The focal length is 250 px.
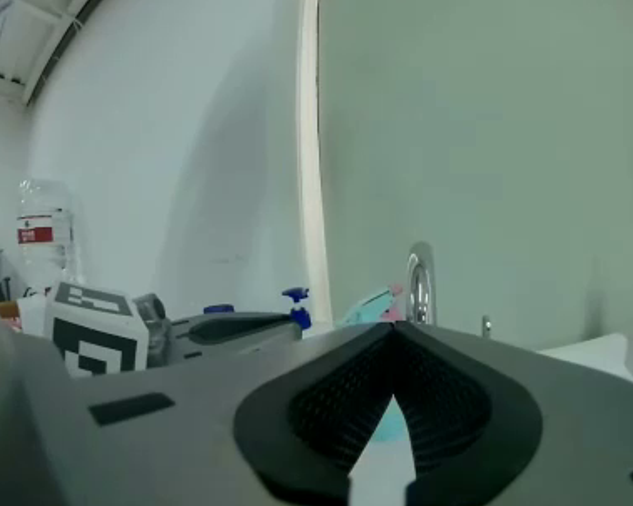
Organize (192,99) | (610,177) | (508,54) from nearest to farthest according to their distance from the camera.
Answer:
(610,177) → (508,54) → (192,99)

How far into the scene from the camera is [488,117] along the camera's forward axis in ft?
1.288

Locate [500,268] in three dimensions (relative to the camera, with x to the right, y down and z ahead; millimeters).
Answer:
(367, 47, 430)

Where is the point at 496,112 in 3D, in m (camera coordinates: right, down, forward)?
(0.368, -0.291, 0.382)

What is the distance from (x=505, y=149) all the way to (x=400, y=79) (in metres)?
0.293

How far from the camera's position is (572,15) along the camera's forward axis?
22.7 centimetres

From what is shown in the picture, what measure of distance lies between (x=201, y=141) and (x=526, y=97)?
0.738 meters

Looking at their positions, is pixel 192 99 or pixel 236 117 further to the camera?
pixel 192 99

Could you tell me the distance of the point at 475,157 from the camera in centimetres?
42.1

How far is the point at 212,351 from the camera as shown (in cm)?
18.8

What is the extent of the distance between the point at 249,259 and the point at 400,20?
663mm

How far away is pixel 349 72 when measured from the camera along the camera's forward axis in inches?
20.47

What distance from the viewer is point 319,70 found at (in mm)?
559

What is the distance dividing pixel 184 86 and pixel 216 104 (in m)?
0.165

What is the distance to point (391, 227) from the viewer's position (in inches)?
20.70

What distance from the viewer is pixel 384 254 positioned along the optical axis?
541 millimetres

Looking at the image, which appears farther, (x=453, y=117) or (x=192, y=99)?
(x=192, y=99)

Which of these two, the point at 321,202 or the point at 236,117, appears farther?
the point at 321,202

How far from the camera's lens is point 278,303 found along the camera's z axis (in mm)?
489

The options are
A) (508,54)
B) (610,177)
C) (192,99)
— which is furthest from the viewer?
(192,99)

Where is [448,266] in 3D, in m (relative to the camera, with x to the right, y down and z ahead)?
(0.269, 0.036, 0.480)

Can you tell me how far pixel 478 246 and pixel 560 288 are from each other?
208mm

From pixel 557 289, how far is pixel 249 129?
718 mm
